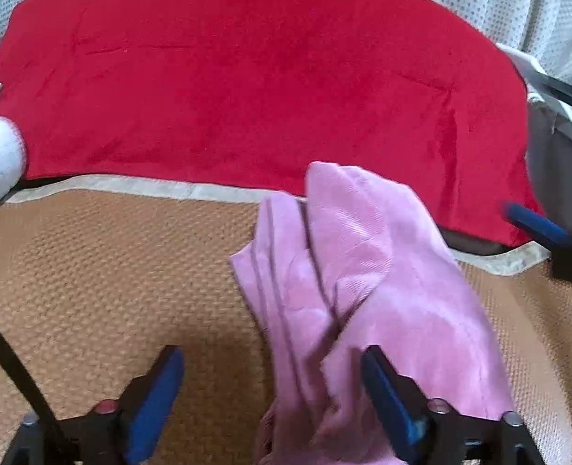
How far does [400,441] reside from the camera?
6.6 centimetres

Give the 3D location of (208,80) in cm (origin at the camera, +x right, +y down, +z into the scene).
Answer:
(-10.9, -22.7, 36.7)

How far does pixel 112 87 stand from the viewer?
35.0 cm

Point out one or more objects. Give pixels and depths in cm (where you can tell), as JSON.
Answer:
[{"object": "pink cloth", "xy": [369, 307]}, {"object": "red blanket", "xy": [243, 75], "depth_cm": 37.0}, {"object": "tan mat", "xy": [95, 280], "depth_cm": 24.3}]

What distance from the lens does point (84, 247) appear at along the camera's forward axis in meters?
0.27

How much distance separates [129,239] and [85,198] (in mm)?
128

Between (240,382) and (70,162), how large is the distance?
1.453ft

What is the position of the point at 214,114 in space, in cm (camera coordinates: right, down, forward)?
(-10.1, -17.5, 38.3)

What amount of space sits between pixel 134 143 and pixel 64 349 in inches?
12.59

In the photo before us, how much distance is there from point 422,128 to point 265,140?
0.25 metres

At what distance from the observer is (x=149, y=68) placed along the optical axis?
35.1 cm

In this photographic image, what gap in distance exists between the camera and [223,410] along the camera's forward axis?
0.602ft

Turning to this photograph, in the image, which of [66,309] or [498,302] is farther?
[498,302]

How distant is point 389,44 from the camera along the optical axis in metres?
0.36

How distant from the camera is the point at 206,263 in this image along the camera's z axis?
0.30 meters

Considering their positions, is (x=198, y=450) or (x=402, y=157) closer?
(x=198, y=450)

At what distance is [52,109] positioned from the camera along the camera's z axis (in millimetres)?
341

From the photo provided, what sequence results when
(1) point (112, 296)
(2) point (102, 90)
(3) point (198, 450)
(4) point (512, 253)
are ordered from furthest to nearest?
(4) point (512, 253), (2) point (102, 90), (1) point (112, 296), (3) point (198, 450)
